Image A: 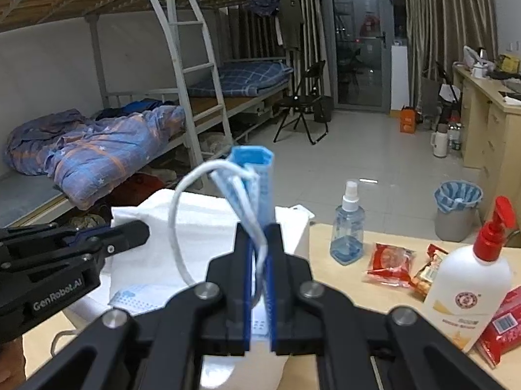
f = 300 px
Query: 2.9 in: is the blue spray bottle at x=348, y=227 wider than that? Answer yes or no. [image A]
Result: No.
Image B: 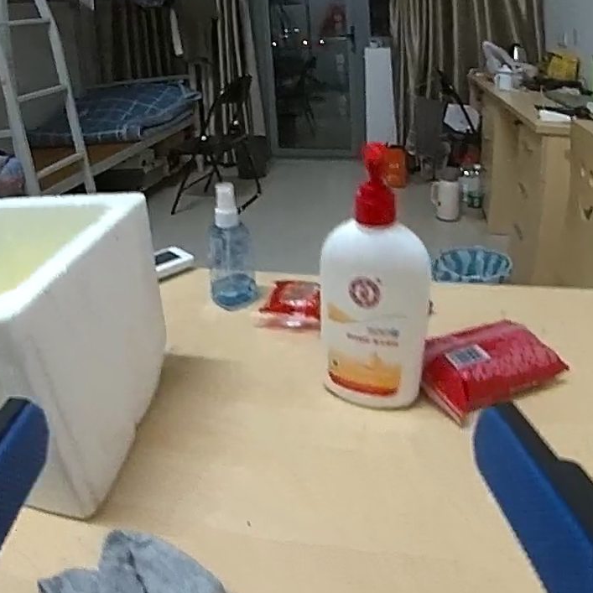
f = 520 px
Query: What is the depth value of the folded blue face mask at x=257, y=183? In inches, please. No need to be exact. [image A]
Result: About 4 in.
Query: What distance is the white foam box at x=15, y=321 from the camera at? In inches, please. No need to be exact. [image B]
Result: About 9 in.
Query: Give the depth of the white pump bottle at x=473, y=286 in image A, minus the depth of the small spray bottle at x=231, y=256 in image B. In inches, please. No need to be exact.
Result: -13 in.
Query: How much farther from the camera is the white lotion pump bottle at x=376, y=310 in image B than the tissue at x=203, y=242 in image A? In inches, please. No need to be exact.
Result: 4 in.
